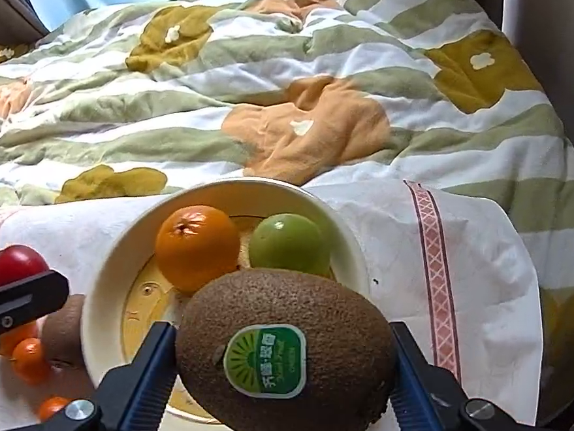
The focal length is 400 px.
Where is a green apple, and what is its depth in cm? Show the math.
Location: (288, 242)
Endpoints: (250, 237), (329, 247)
Size in pixels = √((329 − 250)² + (247 − 237)²) = 80 px
True size ≈ 5.0 cm
Distance = focal length × true size / size in pixels = 400 × 5.0 / 80 = 25.0 cm
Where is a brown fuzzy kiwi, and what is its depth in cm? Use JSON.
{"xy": [350, 348], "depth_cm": 8.8}
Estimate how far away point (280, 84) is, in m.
0.710
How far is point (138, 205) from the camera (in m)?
0.378
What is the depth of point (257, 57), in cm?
72.7
